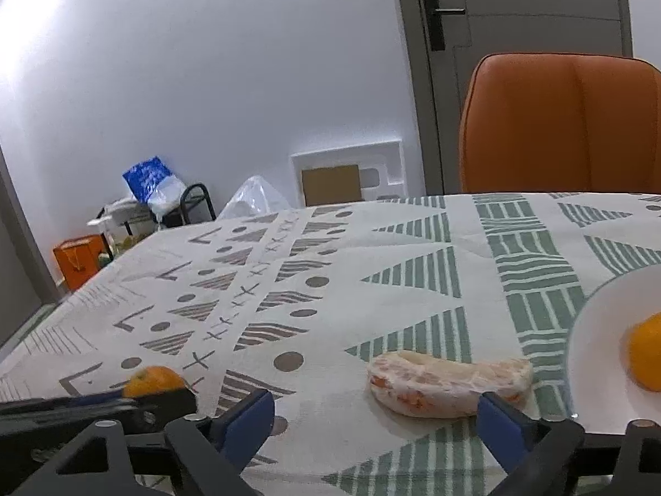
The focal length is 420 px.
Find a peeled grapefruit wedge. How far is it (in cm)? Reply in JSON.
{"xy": [450, 384], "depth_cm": 19.5}
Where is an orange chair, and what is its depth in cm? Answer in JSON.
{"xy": [586, 125], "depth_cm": 60.6}
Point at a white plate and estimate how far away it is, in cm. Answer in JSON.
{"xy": [639, 292], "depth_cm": 20.4}
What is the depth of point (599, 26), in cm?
115.6
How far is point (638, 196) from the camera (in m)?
0.384
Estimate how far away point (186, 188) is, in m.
1.700
